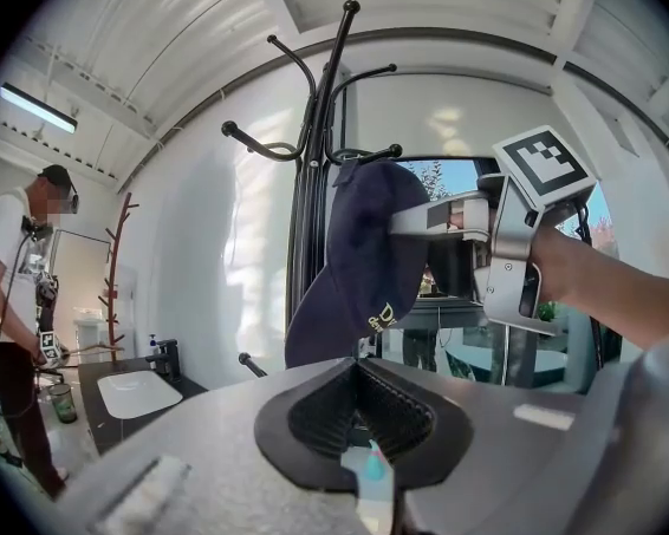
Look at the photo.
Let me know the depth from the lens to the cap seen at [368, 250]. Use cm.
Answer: 15.9 cm
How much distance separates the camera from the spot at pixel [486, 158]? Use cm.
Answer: 56.4 cm
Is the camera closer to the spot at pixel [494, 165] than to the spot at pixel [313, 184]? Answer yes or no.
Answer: no
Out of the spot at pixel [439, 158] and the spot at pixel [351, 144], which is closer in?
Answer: the spot at pixel [439, 158]
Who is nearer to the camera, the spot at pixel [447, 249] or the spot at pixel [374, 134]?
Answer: the spot at pixel [447, 249]
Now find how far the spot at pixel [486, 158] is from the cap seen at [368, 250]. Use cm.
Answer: 89.2 cm
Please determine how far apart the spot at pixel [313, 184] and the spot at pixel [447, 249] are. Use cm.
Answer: 18.3 cm
